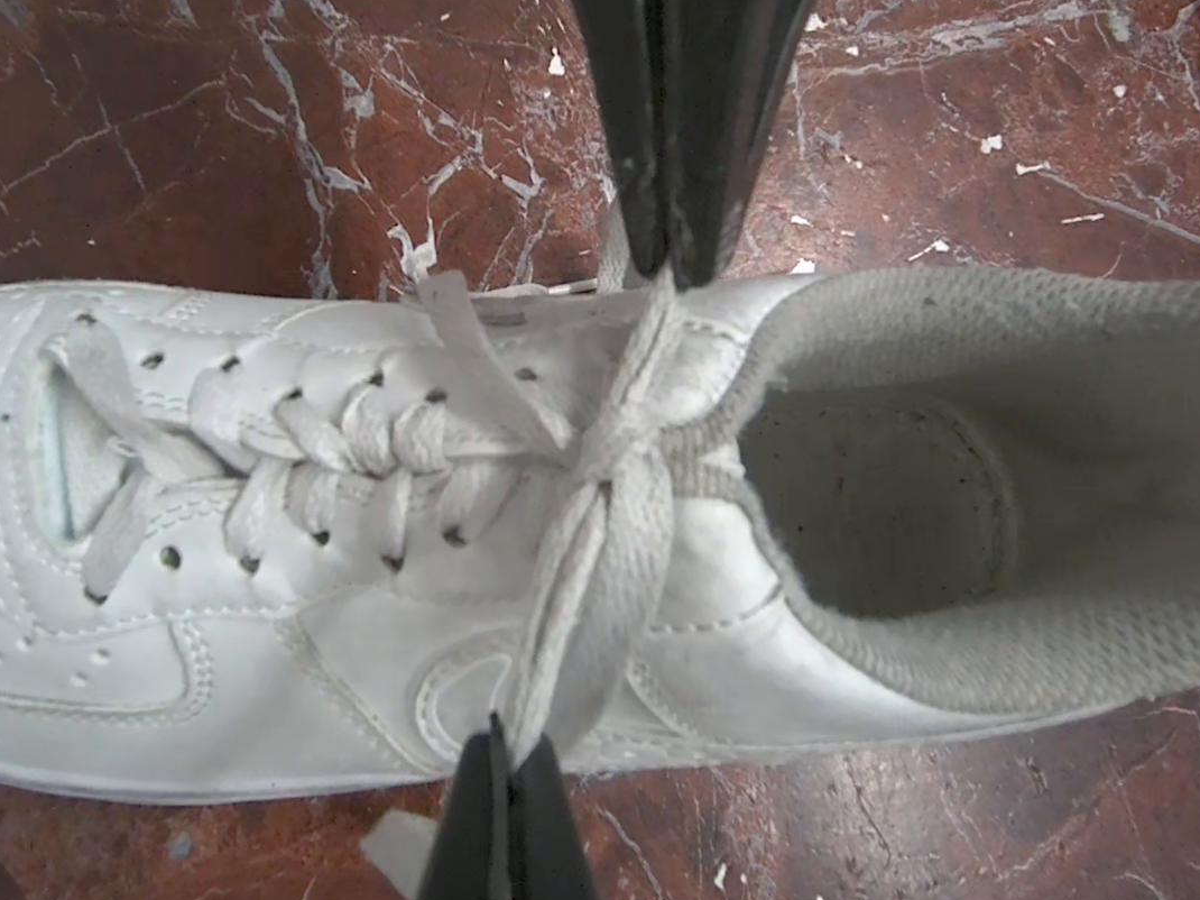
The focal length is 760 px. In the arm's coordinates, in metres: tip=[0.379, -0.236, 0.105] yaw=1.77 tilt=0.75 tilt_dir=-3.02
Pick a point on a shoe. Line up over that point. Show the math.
Shoe: at (123, 541)
Spot straight below the gripper: (476, 681)
Error right in the image ≈ -0.059 m
Error up in the image ≈ 0.029 m
Image right, in the arm's axes = (cos(yaw), sin(yaw)) = (cos(1.77), sin(1.77)) = (-0.198, 0.980)
Image up, in the arm's axes = (-sin(yaw), cos(yaw)) = (-0.980, -0.198)
Move = error right * image right + error up * image up = -0.059 * (-0.198, 0.980) + 0.029 * (-0.980, -0.198) = (-0.017, -0.064) m
Goal = tip + move = (0.379, -0.236) + (-0.017, -0.064) = (0.362, -0.300) m
Length of the move = sqrt((-0.017)^2 + (-0.064)^2) = 0.066 m
Lined up before moving (within 0.02 m)? 0.066 >= 0.02, so no
